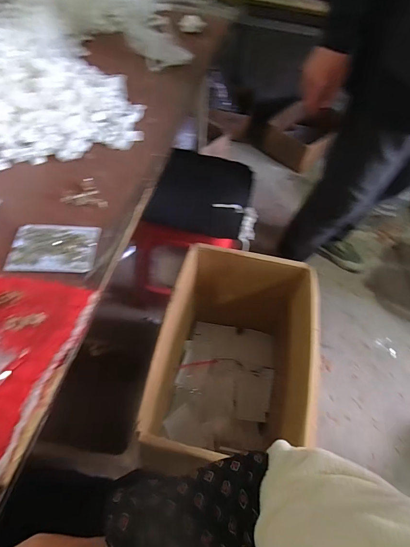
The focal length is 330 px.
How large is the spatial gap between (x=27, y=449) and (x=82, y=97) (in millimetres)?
726

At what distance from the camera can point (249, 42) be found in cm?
167.3

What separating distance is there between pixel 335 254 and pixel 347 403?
61.4cm

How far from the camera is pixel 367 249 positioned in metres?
1.440

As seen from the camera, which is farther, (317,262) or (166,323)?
(317,262)

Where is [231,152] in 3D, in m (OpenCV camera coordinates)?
(0.145, -0.658, 1.805)

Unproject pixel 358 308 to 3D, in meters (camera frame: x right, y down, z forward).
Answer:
(0.636, 0.148, 1.347)

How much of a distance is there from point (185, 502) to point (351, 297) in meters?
1.240

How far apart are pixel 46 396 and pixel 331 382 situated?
106.4cm

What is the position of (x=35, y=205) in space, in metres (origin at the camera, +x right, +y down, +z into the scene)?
(-0.317, -0.126, 0.622)

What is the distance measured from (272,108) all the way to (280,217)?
0.688m

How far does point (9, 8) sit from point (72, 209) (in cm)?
73.7

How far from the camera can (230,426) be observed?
0.984m

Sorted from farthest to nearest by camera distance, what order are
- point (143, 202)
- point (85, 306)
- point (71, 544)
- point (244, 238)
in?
1. point (244, 238)
2. point (143, 202)
3. point (85, 306)
4. point (71, 544)

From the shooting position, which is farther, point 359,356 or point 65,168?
point 359,356

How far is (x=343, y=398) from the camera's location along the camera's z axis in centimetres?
117.0

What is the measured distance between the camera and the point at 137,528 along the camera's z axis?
0.951ft

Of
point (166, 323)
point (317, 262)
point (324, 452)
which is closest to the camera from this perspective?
point (324, 452)

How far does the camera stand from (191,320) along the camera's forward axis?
107.9cm

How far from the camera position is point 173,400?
39.14 inches

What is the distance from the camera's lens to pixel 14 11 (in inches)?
36.54

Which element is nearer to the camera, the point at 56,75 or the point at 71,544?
the point at 71,544

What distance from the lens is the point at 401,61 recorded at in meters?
0.715
